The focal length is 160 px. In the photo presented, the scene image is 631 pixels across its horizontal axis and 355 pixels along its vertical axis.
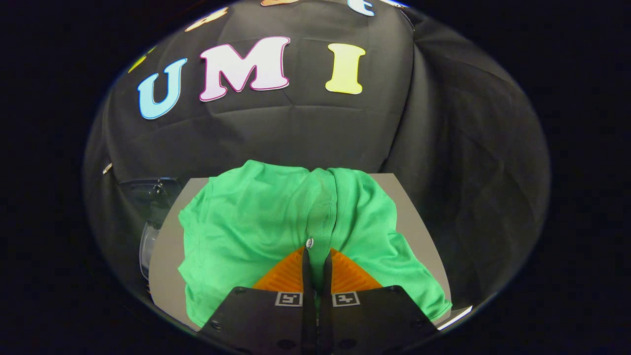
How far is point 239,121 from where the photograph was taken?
1.774ft

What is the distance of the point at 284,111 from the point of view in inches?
22.16

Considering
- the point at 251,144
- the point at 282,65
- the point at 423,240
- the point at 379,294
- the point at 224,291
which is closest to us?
the point at 379,294

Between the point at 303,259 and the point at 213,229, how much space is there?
4.58 inches

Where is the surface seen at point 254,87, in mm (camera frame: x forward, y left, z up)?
(462, 243, 417)

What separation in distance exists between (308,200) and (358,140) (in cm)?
63.3

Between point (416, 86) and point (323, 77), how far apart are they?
0.416 m

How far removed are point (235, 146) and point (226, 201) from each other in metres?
0.529

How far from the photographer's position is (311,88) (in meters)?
0.523

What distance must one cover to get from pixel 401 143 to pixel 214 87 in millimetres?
869

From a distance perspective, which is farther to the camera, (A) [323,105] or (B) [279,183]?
(A) [323,105]

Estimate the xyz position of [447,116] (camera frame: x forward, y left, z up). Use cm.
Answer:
(41.1, -48.9, 29.5)

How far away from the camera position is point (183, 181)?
2.076 feet

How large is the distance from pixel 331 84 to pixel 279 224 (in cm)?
62.4

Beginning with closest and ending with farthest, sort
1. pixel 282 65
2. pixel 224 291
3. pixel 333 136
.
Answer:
1. pixel 224 291
2. pixel 282 65
3. pixel 333 136

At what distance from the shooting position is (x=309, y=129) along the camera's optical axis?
64.2 cm

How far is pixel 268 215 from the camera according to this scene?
177 millimetres

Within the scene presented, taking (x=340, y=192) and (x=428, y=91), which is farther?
(x=428, y=91)

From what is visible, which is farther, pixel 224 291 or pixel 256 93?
pixel 256 93

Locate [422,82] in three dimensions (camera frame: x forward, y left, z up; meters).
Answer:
(0.447, -0.451, 0.510)

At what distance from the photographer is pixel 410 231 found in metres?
0.182

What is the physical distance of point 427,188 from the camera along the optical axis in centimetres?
59.6

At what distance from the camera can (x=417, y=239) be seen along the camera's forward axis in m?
0.172
